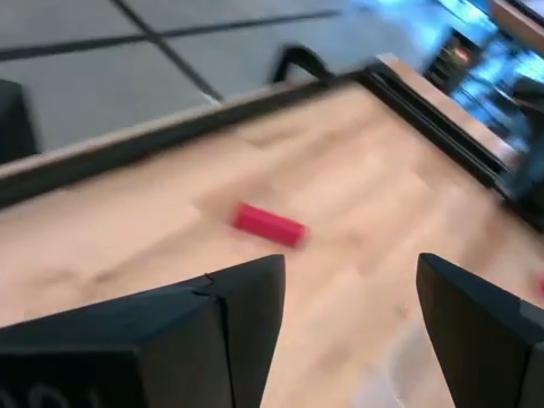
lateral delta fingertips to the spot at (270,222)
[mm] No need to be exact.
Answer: left 59 millimetres
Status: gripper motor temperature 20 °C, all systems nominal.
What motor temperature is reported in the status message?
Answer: 20 °C
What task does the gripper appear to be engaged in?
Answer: Possibly approaching a small red object
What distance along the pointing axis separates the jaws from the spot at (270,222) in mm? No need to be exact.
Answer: around 247 millimetres
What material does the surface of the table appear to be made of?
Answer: Light-coloured wood
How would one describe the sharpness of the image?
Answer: Blurry overall
